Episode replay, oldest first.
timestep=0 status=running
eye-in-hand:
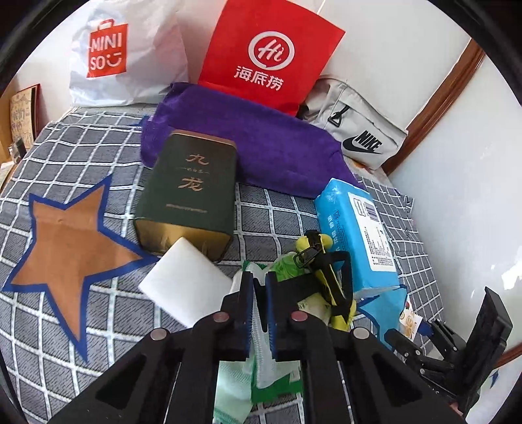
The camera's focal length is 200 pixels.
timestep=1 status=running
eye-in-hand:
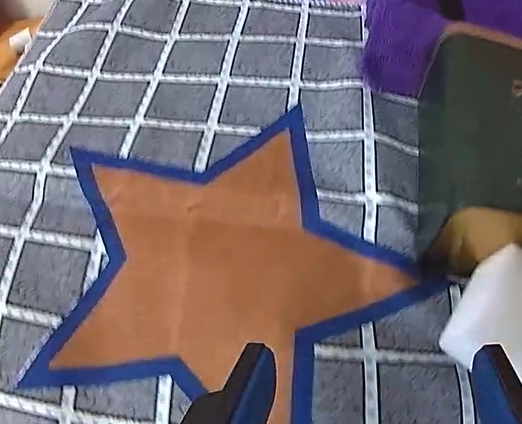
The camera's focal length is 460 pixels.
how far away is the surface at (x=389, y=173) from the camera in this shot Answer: 0.227 meters
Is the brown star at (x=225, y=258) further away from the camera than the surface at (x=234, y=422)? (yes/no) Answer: Yes
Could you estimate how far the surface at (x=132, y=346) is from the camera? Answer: 0.186 meters
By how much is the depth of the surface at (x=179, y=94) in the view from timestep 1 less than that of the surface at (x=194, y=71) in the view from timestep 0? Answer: 0.052 meters
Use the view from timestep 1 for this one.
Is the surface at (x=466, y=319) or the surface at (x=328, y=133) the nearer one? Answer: The surface at (x=466, y=319)
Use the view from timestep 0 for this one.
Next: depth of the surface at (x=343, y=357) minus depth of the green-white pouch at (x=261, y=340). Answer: -0.050 meters
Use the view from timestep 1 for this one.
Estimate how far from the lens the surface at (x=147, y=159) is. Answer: 0.232 meters
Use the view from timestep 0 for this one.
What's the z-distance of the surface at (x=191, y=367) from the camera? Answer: 0.049 meters
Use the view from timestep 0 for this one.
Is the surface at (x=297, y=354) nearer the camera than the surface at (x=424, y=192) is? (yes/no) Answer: Yes
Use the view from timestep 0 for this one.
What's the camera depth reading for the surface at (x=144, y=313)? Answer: 0.139 meters
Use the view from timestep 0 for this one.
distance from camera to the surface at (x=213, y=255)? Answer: 0.177 meters
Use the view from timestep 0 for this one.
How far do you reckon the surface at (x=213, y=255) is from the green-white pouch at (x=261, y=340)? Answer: 0.089 meters
